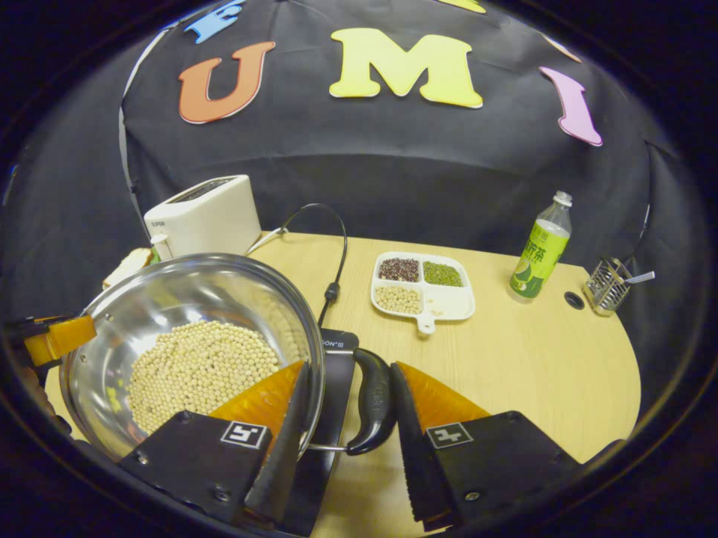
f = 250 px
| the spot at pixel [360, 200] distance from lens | 0.555 m |
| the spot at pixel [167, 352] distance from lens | 0.175 m |
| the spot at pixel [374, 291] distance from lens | 0.352 m |
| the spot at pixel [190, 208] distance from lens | 0.258 m |
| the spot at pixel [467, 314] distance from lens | 0.315 m |
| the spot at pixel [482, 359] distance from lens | 0.260 m |
